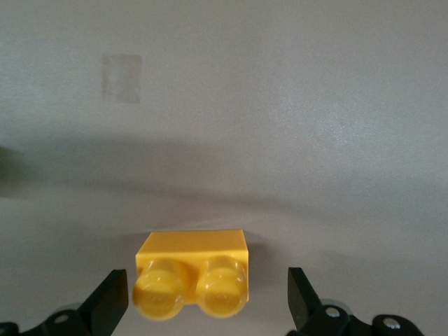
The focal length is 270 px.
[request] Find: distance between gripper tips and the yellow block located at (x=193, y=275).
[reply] around 2.0 centimeters
